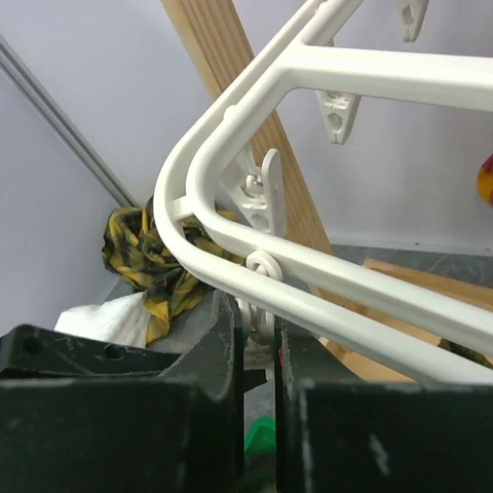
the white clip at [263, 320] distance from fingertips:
3 centimetres
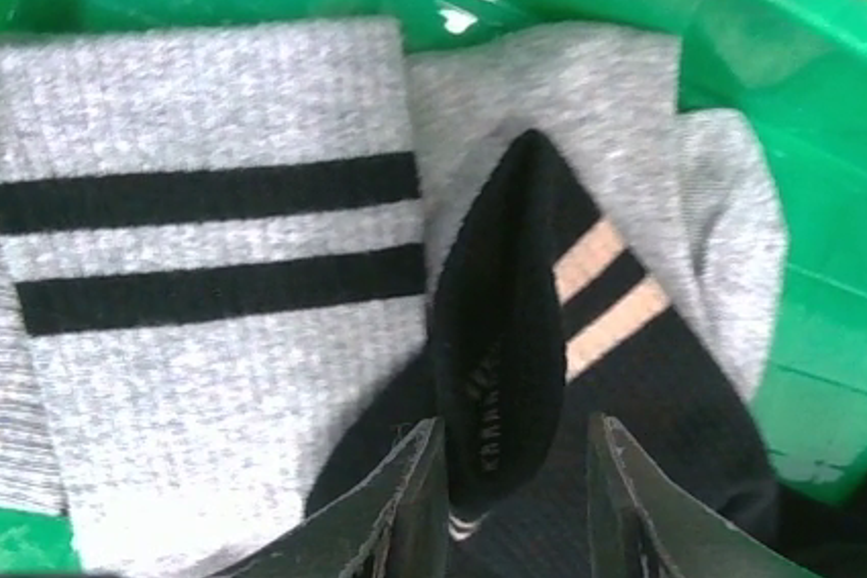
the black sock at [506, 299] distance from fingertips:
3 centimetres
